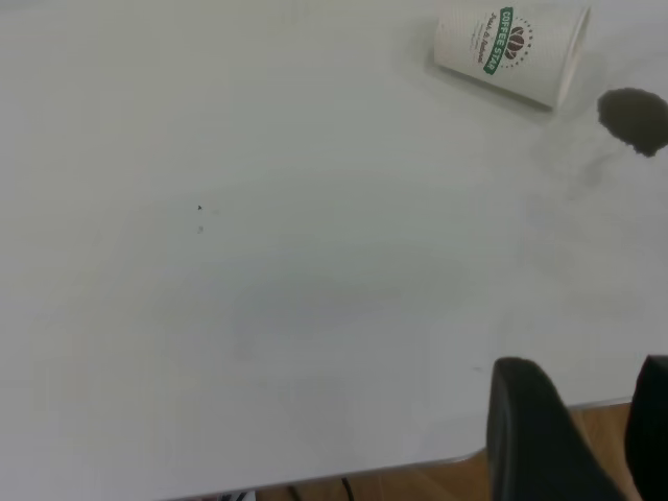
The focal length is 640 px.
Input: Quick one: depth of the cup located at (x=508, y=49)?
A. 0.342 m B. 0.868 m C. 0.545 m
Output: C. 0.545 m
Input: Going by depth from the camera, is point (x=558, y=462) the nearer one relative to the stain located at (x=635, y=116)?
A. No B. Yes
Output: B. Yes
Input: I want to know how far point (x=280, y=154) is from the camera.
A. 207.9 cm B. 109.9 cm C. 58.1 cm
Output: C. 58.1 cm
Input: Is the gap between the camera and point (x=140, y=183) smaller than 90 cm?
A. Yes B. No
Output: A. Yes
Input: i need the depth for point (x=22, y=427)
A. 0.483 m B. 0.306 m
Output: A. 0.483 m
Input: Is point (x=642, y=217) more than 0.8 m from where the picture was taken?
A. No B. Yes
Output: A. No
